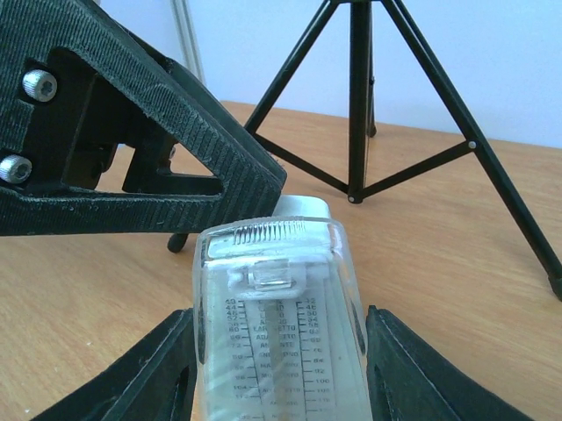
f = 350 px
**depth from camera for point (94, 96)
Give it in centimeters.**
It's roughly 13.9 cm from the lens.

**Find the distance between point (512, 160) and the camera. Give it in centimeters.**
Estimated at 49.1 cm.

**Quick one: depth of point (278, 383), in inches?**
Depth: 3.5 in.

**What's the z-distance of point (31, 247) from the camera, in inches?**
Roughly 17.2 in from the viewpoint.

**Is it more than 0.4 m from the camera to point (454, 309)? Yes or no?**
no

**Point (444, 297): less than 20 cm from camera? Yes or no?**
no

